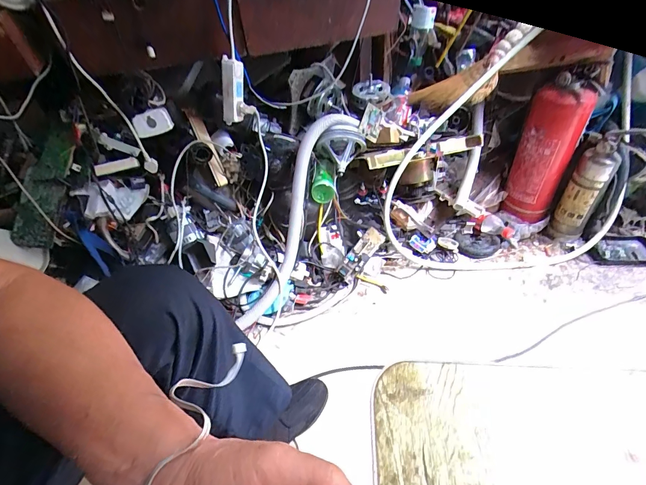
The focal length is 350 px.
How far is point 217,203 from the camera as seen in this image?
1.067 m

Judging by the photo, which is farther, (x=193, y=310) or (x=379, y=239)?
(x=379, y=239)

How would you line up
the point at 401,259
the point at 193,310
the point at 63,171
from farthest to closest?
the point at 401,259 → the point at 63,171 → the point at 193,310

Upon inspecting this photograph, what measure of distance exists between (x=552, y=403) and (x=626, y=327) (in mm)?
849

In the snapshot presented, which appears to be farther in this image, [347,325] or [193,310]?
[347,325]

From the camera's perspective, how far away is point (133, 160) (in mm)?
863

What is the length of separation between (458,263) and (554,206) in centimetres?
34.5

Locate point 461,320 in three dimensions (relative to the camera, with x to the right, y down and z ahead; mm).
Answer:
(378, 212, 943)

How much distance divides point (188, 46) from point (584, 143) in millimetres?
1088

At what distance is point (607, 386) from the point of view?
0.296 m

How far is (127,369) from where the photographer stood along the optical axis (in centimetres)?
25.8

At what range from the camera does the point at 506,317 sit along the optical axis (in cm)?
92.6

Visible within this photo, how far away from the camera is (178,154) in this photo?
0.900 m

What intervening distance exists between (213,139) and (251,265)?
0.386m

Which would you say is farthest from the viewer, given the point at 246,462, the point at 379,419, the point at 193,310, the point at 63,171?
the point at 63,171

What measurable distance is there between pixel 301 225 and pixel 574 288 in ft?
2.579

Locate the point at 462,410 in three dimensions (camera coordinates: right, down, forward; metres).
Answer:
(0.116, 0.140, 0.288)

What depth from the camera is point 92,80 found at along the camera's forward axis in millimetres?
768

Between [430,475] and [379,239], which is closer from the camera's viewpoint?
[430,475]

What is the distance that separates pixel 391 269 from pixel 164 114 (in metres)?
0.750

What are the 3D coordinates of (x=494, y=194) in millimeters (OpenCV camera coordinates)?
(546, -154, 1101)

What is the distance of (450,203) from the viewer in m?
1.083

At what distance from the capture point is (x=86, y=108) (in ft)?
2.581
